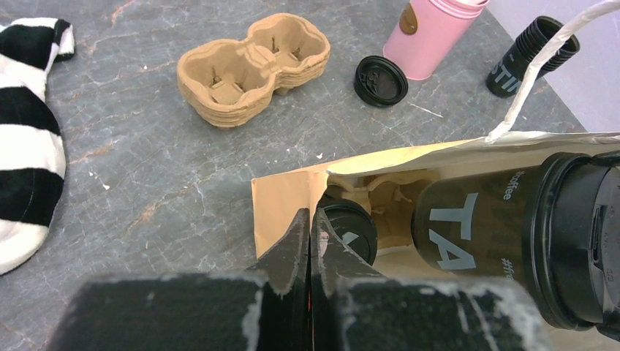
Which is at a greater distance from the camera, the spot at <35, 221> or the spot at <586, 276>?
spot at <35, 221>
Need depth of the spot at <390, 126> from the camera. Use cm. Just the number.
51.7
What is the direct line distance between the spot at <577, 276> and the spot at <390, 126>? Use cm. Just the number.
40.6
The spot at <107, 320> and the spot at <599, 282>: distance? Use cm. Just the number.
16.9
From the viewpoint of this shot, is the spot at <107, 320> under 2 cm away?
no
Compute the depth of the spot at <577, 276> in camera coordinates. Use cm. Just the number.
13.0
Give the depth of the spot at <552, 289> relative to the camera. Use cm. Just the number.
13.8
